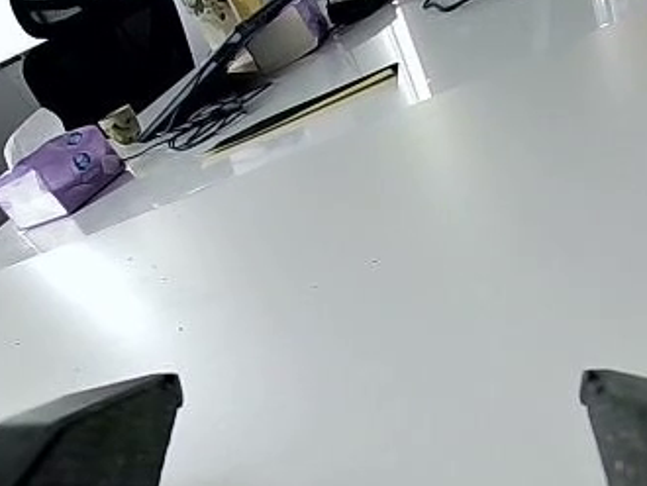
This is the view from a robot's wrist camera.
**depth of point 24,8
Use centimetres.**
Roughly 176.9cm from the viewpoint.

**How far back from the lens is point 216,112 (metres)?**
0.815m.

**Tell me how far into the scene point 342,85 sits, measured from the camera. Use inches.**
25.5in or so.

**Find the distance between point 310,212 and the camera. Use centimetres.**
It's about 38.0cm away.

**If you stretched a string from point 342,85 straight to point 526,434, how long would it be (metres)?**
I get 0.538m.

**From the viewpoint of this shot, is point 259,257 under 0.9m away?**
yes

